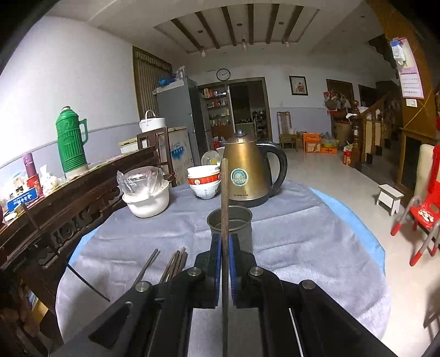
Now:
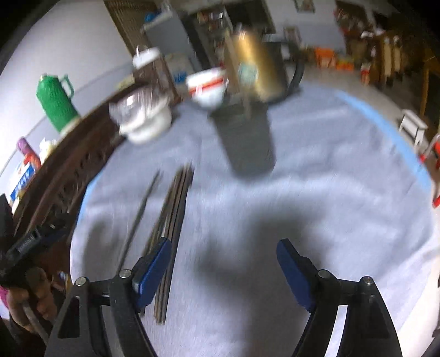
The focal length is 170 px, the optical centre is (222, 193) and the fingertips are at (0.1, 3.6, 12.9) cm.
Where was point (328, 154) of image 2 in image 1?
[295, 250]
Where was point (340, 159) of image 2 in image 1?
[305, 253]
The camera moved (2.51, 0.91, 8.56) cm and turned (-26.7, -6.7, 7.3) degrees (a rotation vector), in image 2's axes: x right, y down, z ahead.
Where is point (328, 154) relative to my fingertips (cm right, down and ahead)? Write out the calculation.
Same point in image 1: (295, 250)
Lens distortion: too large to triangulate
Depth by eye ≈ 23.3 cm
Right of the camera ≈ 17.3 cm
Down from the camera ≈ -6.4 cm
Offset = (right, down, depth) - fingertips = (17.3, -6.4, 23.3) - (0.1, 3.6, 12.9) = (17.2, -10.0, 10.4) cm
Would closing now pinch that exact spot? no
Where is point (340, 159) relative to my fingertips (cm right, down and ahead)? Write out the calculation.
Same point in image 1: (305, 253)
Lens distortion: too large to triangulate
Depth by eye ≈ 21.8 cm
Right of the camera ≈ 18.8 cm
Down from the camera ≈ -5.4 cm
Offset = (right, down, depth) - fingertips = (18.8, -5.4, 21.8) - (0.1, 3.6, 12.9) = (18.7, -9.0, 8.9) cm
Would closing now pinch that exact spot? no
